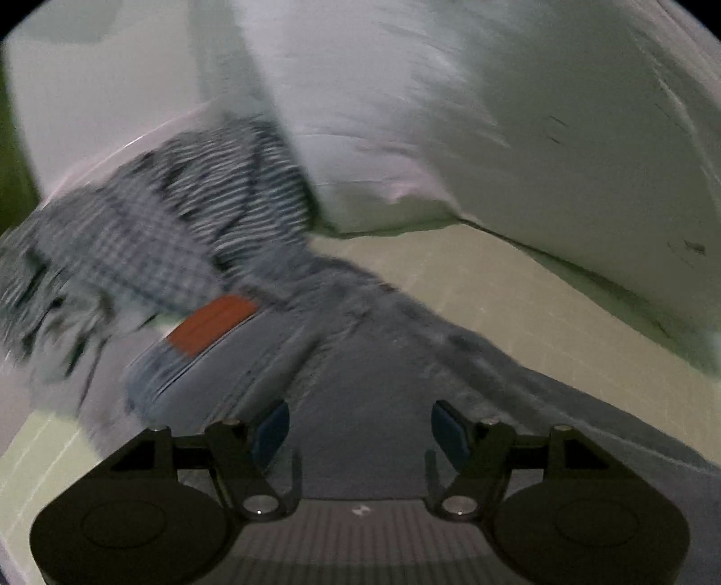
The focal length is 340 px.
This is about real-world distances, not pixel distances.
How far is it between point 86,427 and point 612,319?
0.52 metres

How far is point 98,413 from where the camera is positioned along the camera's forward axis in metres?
0.18

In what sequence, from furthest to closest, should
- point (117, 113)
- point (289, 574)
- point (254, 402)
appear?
point (117, 113)
point (254, 402)
point (289, 574)

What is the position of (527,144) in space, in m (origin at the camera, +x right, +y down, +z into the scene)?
(0.195, -0.185, 0.312)

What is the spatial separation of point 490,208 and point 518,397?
0.879 feet

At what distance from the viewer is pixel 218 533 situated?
0.04 meters

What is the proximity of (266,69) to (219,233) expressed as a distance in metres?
0.18

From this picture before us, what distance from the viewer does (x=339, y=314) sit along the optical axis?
0.737 ft

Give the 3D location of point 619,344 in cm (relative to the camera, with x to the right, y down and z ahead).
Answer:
(28.7, 4.2, 27.9)

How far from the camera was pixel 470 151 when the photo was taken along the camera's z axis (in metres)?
0.35

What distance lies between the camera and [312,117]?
29.9 centimetres

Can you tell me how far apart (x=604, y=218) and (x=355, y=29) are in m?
0.36

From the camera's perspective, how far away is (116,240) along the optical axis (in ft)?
0.76

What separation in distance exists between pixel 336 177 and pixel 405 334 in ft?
0.62

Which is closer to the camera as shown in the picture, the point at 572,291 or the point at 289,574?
the point at 289,574

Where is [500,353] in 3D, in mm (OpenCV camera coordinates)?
(111, 37, 238)

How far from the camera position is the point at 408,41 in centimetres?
26.9

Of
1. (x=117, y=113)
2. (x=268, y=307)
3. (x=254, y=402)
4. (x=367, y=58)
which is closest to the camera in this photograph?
(x=254, y=402)

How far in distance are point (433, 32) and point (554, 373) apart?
1.185ft

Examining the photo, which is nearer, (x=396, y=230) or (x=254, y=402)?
(x=254, y=402)

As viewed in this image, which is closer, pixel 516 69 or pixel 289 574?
pixel 289 574

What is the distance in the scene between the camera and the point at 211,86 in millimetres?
439

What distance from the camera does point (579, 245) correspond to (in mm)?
361
